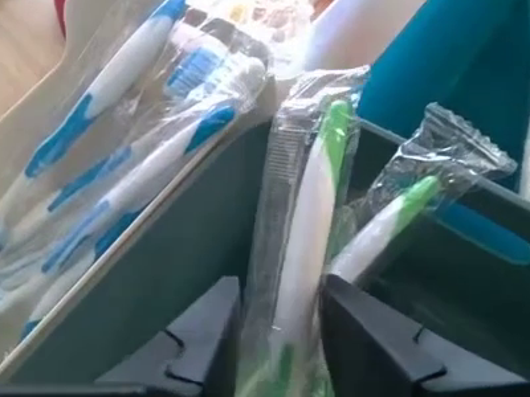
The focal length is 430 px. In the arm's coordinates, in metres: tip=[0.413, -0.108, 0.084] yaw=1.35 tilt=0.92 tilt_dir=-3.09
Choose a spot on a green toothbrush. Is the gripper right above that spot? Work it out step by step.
Green toothbrush: pixel (305, 230)
Going straight down, the gripper lands at: (298, 304)
Offset right in the image: about 0.005 m
Offset up in the image: about 0.018 m
Image right, in the arm's axes = (cos(yaw), sin(yaw)) = (cos(1.35), sin(1.35)) = (0.219, 0.976)
Image up, in the arm's axes = (-sin(yaw), cos(yaw)) = (-0.976, 0.219)
Move = offset right * image right + offset up * image up = 0.005 * (0.219, 0.976) + 0.018 * (-0.976, 0.219) = (-0.016, 0.009) m
New position = tip + move = (0.413, -0.108) + (-0.016, 0.009) = (0.397, -0.099) m
Distance to move = sqrt((-0.016)^2 + 0.009^2) = 0.018 m
Lined up (within 0.02 m)? 0.018 < 0.02, so yes
